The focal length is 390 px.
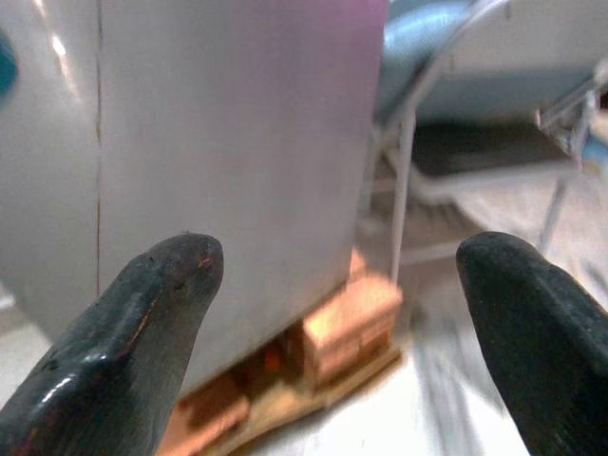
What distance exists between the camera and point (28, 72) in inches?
9.75

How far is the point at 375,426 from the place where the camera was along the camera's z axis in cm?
76.1

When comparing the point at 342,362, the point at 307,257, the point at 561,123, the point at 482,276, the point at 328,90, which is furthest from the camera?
the point at 561,123

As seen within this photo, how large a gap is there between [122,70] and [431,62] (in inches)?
18.67

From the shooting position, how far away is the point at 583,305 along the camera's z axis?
0.064 m

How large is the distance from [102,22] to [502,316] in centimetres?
29.7

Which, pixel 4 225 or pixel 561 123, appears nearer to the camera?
pixel 4 225

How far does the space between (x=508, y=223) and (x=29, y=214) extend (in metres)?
1.201

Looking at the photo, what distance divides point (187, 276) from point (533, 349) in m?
0.067

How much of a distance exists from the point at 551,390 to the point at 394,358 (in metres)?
0.831

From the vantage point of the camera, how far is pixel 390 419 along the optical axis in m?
0.769

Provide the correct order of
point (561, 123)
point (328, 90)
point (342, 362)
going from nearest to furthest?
point (328, 90), point (342, 362), point (561, 123)

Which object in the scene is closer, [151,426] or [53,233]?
[151,426]

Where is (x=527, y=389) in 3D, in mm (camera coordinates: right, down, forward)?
(43, 32, 73)

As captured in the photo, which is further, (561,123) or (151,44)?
(561,123)

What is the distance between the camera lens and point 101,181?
0.321 meters

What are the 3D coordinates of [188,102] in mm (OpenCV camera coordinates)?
(-101, -108, 332)

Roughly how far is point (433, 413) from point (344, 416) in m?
0.183

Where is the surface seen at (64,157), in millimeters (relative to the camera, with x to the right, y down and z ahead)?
(-184, -52, 291)

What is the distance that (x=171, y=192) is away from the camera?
373 mm

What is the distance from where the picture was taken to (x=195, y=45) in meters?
0.309

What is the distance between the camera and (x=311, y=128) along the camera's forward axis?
1.502ft

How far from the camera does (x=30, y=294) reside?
13.36 inches
